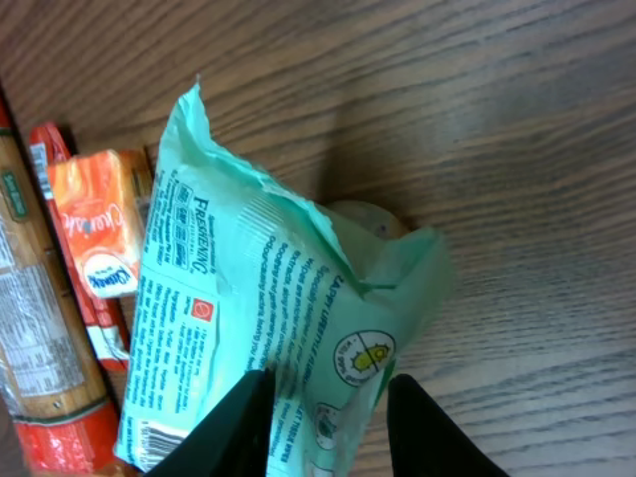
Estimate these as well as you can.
Depth of the spot at pixel column 630, row 66 from the viewer?
143 mm.
Depth reading at the spot at pixel column 119, row 300?
271 mm.
Report the depth value at the spot at pixel column 537, row 270.
171 mm.
